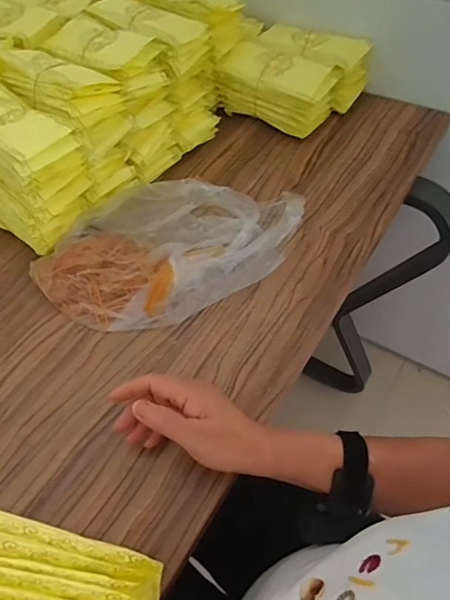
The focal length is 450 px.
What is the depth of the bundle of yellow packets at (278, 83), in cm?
71.2
